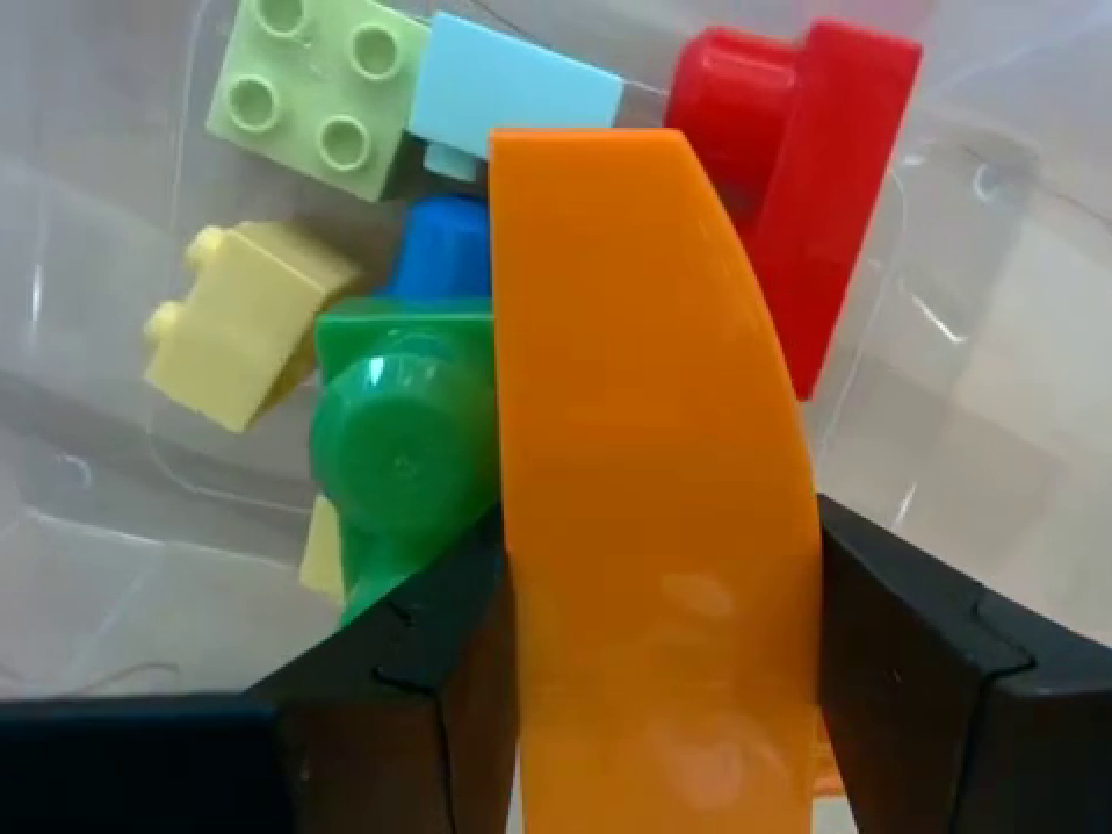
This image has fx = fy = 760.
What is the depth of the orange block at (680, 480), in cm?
8.9
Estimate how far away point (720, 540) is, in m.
0.088
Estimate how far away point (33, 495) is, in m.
0.173
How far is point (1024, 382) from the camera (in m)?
0.184
